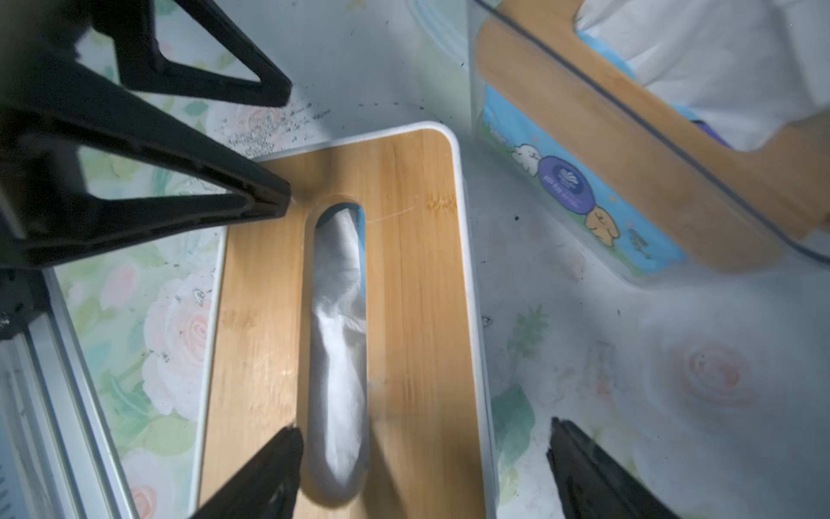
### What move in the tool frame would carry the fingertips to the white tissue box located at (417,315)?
0.1 cm left / 2.0 cm up / 3.4 cm forward

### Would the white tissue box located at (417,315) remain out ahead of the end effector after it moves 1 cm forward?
Yes

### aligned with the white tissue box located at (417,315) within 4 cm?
Yes

